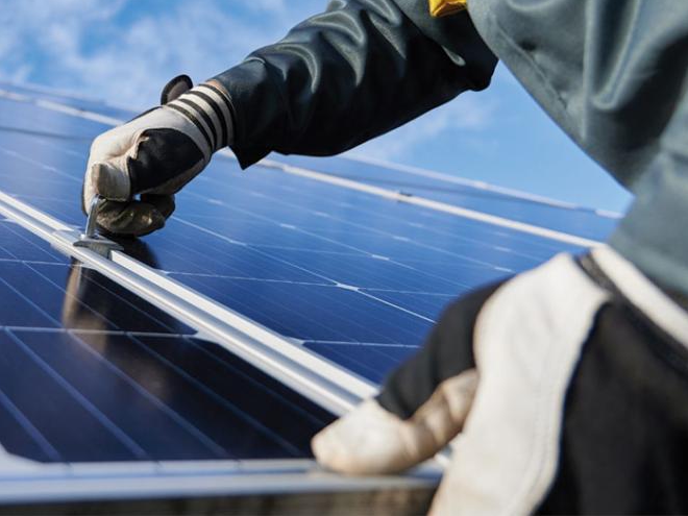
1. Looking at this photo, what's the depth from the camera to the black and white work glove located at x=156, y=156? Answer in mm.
1274 mm
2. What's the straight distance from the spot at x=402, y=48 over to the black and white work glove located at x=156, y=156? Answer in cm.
27.2 cm
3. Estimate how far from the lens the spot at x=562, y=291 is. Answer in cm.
73.8 cm
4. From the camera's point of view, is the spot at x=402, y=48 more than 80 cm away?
Yes
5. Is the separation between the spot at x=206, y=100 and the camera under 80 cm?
No
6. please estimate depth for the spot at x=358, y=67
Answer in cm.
131.3 cm
